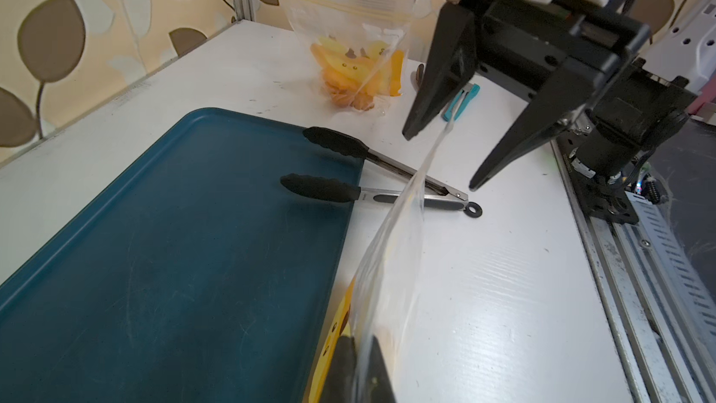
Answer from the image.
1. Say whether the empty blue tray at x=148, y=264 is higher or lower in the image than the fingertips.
higher
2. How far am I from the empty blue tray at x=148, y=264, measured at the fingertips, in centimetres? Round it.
27 centimetres
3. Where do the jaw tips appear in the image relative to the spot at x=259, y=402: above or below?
above
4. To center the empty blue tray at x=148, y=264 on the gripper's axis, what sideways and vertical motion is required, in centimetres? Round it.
left 20 centimetres, down 10 centimetres
